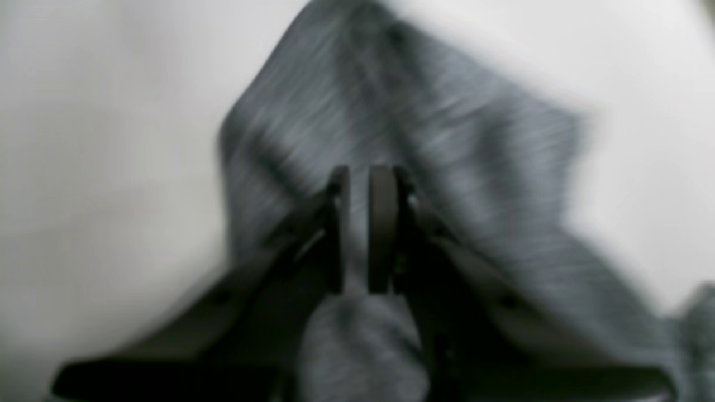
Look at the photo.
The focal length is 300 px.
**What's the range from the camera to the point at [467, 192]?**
7.2 inches

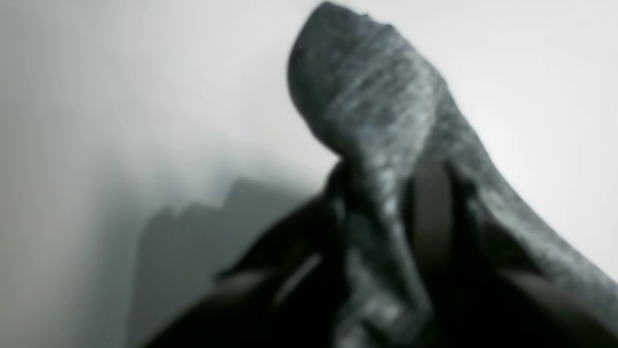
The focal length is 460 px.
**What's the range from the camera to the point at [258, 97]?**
8.2 inches

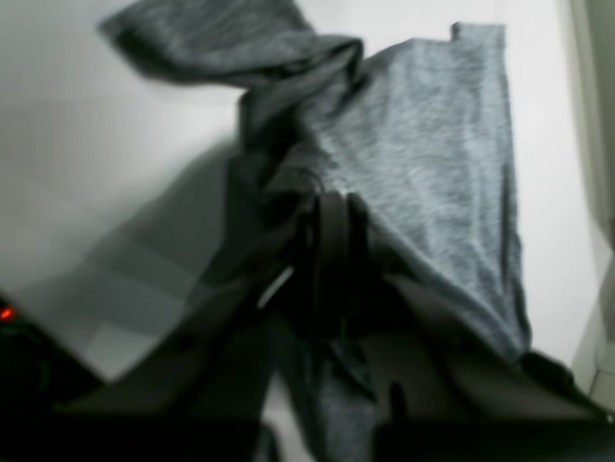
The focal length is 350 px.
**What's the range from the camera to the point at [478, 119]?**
13.7 inches

